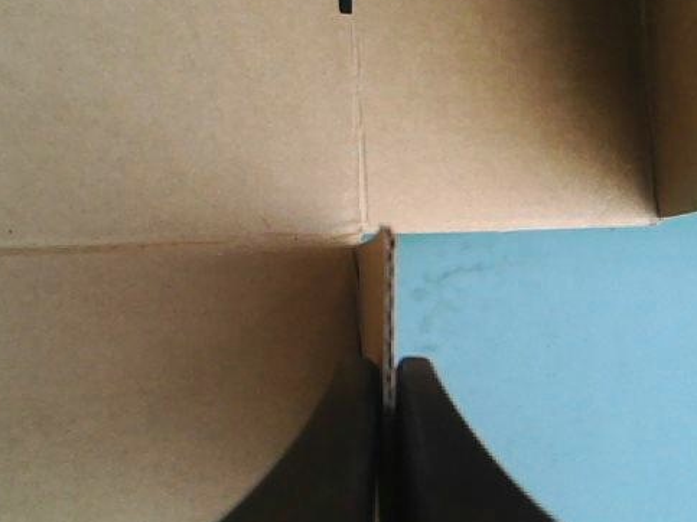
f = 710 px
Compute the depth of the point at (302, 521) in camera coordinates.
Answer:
The camera is 7.4 cm from the point at (302, 521).
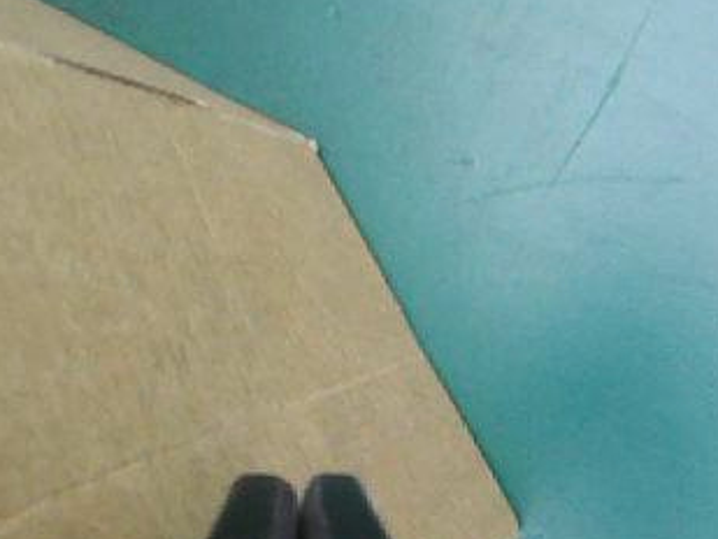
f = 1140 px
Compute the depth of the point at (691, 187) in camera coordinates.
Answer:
The camera is 25.3 cm from the point at (691, 187).
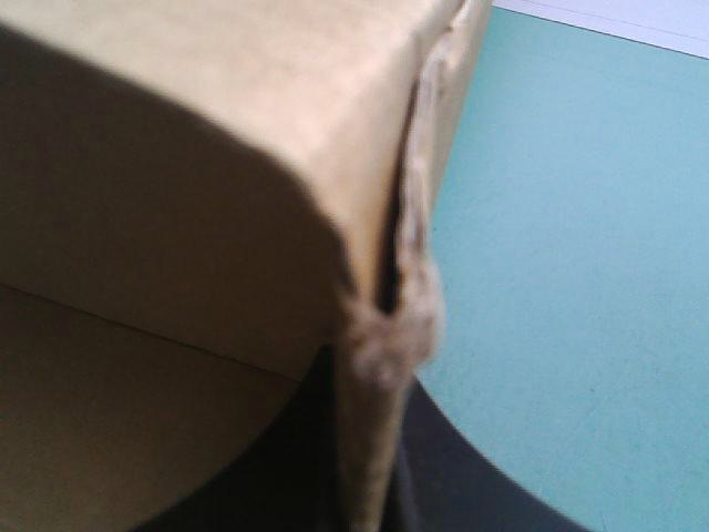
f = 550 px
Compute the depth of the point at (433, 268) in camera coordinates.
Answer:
The camera is 27.3 cm from the point at (433, 268).
